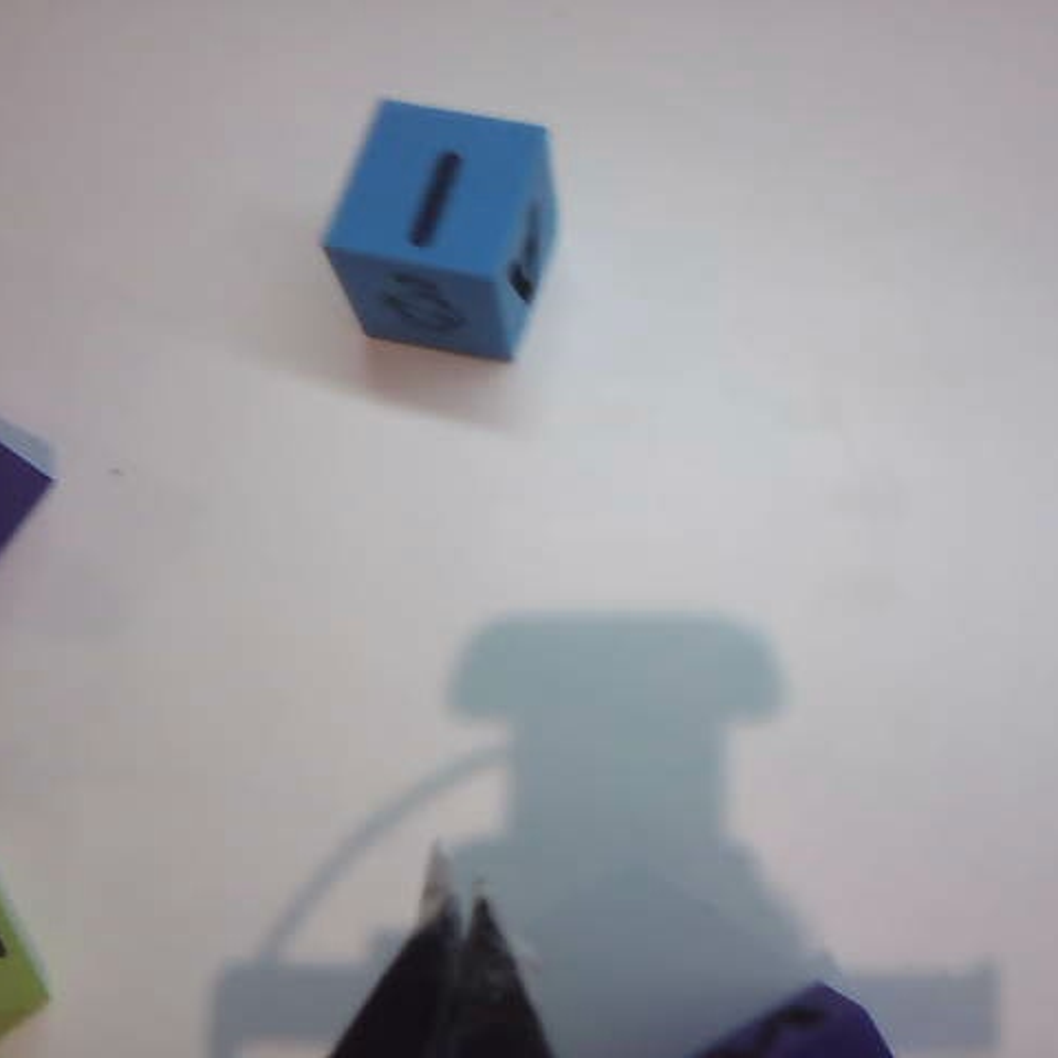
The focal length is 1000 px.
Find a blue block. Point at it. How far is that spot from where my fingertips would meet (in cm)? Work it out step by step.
Where the fingertips would meet: at (461, 916), depth ≈ 9.6 cm
Blue block: at (441, 236), depth ≈ 27.2 cm
Ahead = object depth − fingertip depth = 27.2 − 9.6 = 17.6 cm
Right of the fingertips ≈ -2.2 cm
Down from the fingertips ≈ -11.5 cm
Straight-line distance = √(ahead² + right² + down²) = √(17.6² + (-2.2)² + (-11.5)²) = 21.1 cm
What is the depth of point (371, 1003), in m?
0.081
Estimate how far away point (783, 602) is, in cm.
28.4
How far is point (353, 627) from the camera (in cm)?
29.0
